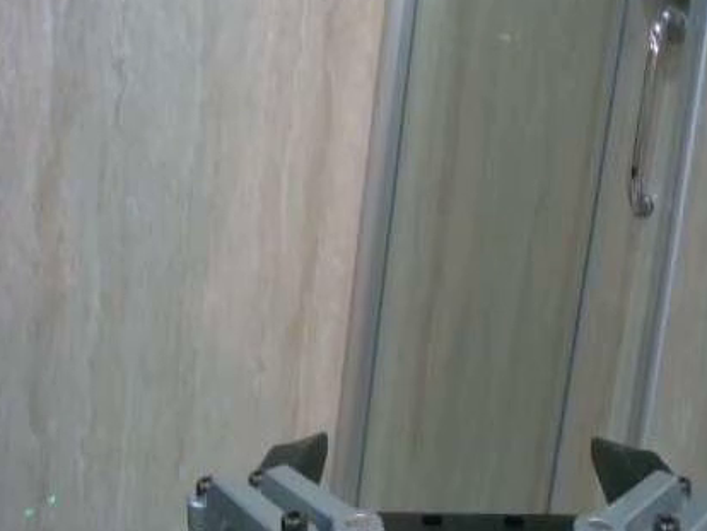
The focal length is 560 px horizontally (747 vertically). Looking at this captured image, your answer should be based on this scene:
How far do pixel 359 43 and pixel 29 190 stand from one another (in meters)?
0.432

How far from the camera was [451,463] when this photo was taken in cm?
73.4

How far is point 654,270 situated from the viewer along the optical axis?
540mm

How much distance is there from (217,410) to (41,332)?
0.724ft

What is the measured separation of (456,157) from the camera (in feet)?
2.469

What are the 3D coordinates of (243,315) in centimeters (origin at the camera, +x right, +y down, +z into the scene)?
(-14.5, 5.0, 79.1)

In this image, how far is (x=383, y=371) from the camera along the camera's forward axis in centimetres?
85.8

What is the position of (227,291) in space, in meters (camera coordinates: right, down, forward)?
(-0.162, 0.025, 0.775)

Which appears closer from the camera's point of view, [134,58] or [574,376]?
[574,376]

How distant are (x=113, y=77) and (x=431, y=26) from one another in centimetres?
42.1

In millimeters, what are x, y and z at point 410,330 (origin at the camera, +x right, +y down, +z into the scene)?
(87, 71, 813)

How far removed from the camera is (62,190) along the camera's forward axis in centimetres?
66.5

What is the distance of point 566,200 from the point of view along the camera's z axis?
602mm

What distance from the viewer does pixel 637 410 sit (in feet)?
1.809

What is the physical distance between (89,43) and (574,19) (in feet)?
1.764

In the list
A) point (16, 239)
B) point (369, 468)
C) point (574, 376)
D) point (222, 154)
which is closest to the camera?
point (574, 376)

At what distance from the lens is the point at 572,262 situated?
0.592 metres

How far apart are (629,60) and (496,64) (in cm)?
18.9

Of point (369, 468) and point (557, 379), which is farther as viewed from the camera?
point (369, 468)

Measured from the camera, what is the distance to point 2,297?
0.654 metres

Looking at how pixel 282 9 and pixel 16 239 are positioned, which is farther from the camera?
pixel 282 9

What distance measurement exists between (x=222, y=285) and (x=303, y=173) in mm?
159

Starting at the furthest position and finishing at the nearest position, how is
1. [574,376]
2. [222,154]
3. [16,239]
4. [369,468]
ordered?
[369,468] > [222,154] > [16,239] > [574,376]
